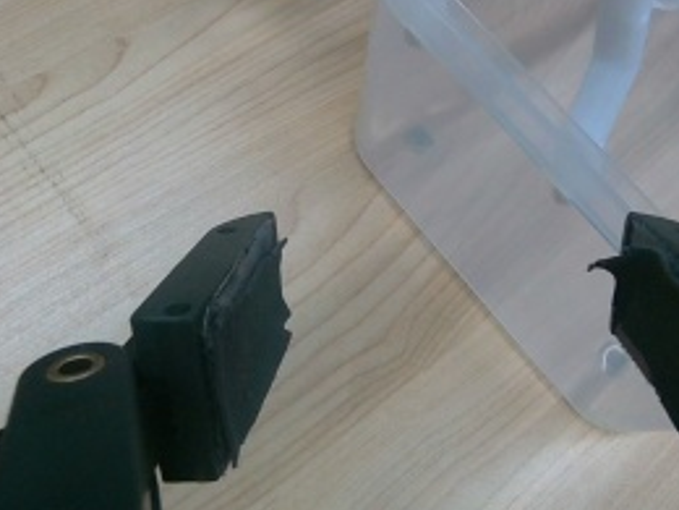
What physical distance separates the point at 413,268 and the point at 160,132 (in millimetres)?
113

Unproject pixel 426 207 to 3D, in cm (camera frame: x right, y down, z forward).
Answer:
(3.3, -1.8, 21.2)

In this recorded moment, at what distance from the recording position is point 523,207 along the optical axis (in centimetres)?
17.2

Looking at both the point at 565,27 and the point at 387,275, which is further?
the point at 565,27

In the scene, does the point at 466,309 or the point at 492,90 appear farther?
the point at 466,309

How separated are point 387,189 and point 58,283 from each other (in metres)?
0.123

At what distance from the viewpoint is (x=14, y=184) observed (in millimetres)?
221

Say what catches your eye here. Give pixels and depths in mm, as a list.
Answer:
- table (16, 145): 226 mm

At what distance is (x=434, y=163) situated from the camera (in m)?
0.193

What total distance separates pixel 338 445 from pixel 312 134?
12.3cm

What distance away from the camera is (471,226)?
19.8 cm

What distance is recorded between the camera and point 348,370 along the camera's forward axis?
0.672 feet

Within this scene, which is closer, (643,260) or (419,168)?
(643,260)

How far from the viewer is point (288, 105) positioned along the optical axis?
241 mm

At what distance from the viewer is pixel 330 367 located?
205mm

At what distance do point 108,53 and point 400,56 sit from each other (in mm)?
134

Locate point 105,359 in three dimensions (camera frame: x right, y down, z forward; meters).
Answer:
(-0.029, 0.013, 0.075)

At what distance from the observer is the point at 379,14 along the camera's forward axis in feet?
0.556
